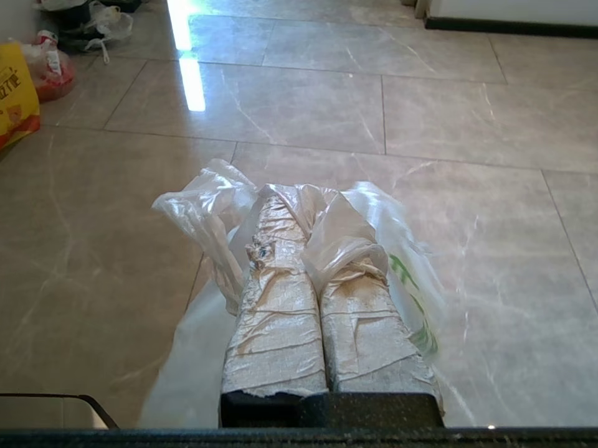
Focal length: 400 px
need distance the surface at (454, 403) to the surface at (9, 323)
(in cm) -> 86.3 centimetres.
The surface at (69, 248) or the surface at (9, 323), farther from camera? -> The surface at (69, 248).
What depth does the camera see the surface at (314, 124) at, in cm? -> 121.5 centimetres.
I need the actual distance from the surface at (492, 308) to the surface at (526, 89), not the on-screen one. (in cm) -> 89.0 centimetres.
What's the camera depth reading for the surface at (454, 403), in cm? -> 72.7 centimetres.
Is the surface at (492, 308) more distant from the camera than 61 centimetres? Yes or no? -> Yes.
Please report the distance between the lens and the surface at (508, 116). (in cm) -> 129.1 centimetres.
